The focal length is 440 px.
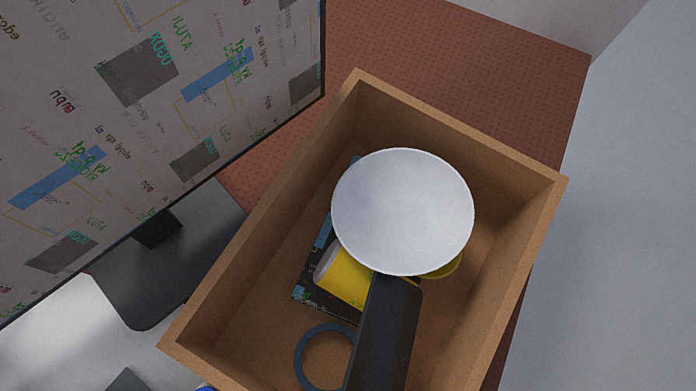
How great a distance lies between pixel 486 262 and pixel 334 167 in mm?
273

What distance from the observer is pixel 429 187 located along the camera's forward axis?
0.577m

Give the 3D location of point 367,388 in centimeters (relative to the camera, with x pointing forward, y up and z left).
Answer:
(45.3, -20.0, -2.0)

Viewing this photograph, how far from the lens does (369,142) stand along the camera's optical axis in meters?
0.690

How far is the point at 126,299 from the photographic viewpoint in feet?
1.976

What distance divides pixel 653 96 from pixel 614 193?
1.531 feet

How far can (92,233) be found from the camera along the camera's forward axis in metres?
0.478

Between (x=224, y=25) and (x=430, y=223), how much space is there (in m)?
0.334

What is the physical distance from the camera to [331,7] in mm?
823

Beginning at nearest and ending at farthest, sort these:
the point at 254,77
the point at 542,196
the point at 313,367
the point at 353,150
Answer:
the point at 254,77 < the point at 542,196 < the point at 313,367 < the point at 353,150

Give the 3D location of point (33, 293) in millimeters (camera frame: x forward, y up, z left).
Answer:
(486, -109, 350)

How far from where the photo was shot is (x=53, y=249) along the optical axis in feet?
1.482

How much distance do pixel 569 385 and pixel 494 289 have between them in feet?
3.205

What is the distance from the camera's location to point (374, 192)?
58.4 centimetres

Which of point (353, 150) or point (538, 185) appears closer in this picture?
point (538, 185)

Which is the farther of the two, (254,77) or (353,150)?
(353,150)

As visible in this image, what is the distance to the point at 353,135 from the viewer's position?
0.700 meters

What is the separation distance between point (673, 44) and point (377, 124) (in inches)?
68.92

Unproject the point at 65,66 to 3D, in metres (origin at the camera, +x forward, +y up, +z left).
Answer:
(0.308, 0.091, 0.199)

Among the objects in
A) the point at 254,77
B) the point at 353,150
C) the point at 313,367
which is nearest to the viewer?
the point at 254,77

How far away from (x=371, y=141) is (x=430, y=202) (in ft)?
0.530

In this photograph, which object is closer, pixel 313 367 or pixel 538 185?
pixel 538 185

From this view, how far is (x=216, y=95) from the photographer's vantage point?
0.451m
